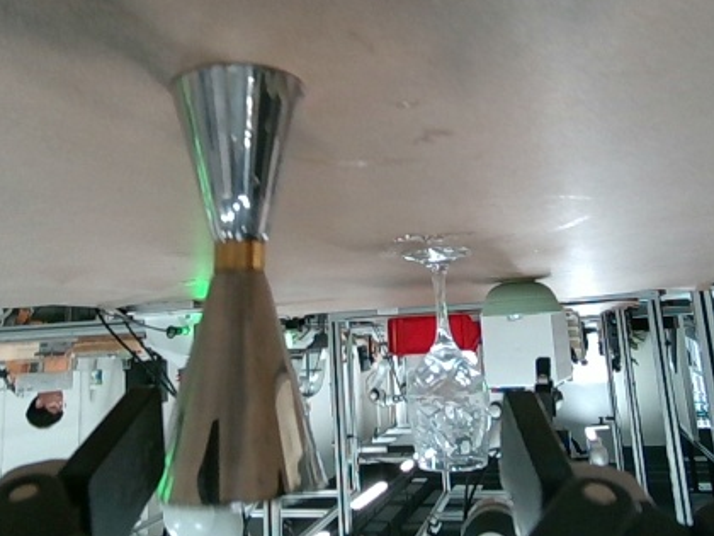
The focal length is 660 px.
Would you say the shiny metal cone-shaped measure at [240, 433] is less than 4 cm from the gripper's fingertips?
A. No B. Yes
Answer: B. Yes
